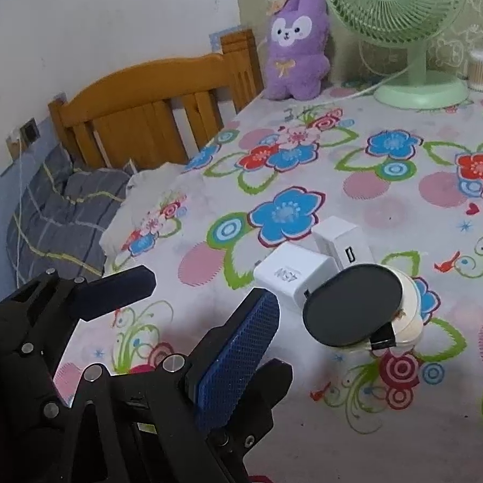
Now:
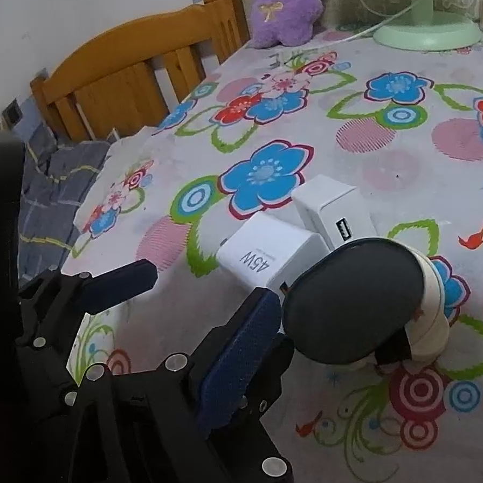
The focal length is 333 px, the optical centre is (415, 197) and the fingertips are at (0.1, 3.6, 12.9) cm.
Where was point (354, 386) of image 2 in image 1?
[354, 364]
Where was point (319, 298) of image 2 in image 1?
[330, 301]
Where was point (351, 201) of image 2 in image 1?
[355, 235]
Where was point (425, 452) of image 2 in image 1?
[403, 411]
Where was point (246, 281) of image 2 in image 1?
[278, 288]
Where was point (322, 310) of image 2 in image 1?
[333, 309]
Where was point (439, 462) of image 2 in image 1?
[413, 419]
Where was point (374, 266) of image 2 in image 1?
[371, 280]
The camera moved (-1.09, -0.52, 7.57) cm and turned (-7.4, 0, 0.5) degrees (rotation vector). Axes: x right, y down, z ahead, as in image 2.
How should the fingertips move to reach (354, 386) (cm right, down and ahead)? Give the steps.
Match in image 1: (354, 364)
Lens distortion: large, but it has little effect on this depth
Corrected for the turn = (354, 364) rotated by (7.4, 0, -0.5) degrees = (358, 314)
Shift in y = 314 - 386 = -72 px
Pixels from centre = 314 - 197 = 117 px
Depth = (focal length * move down - pixels from centre * move ahead) / shift = (333 * (-0.52) - 117 * 7.57) / (-72) = (-173.16 - 885.69) / (-72) = -1058.85 / (-72) = 14.7 cm
Right of the camera ≈ -3.1 cm
Down from the camera ≈ 9.6 cm
From the fingertips = (right, down, depth) - fingertips = (-3.1, 9.6, 14.7) - (0.1, 3.6, 12.9) = (-3.2, 6.0, 1.8) cm
Between the fingers? no
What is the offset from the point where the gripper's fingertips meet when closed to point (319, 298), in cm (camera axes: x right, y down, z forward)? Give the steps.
Match in image 1: (330, 301)
Lens distortion: small
Corrected for the turn = (330, 301) rotated by (7.4, 0, -0.5) degrees = (333, 256)
Shift in y = 256 - 298 = -42 px
Pixels from centre = 256 - 197 = 59 px
Depth = (focal length * move down - pixels from centre * move ahead) / shift = (333 * (-0.52) - 59 * 7.57) / (-42) = (-173.16 - 446.63) / (-42) = -619.79 / (-42) = 14.8 cm
Right of the camera ≈ -4.5 cm
Down from the camera ≈ 4.8 cm
From the fingertips = (right, down, depth) - fingertips = (-4.5, 4.8, 14.8) - (0.1, 3.6, 12.9) = (-4.6, 1.2, 1.9) cm
Between the fingers? no
